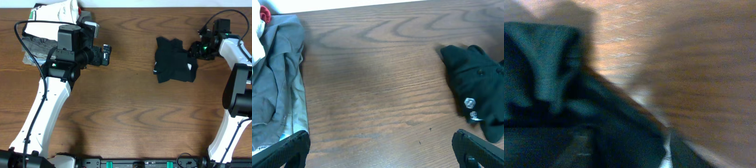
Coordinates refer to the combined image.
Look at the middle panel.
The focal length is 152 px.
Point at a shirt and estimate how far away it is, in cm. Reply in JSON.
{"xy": [488, 93], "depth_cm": 29.1}
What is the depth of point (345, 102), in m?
0.32
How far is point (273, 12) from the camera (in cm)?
37.3
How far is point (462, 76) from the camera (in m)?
0.33
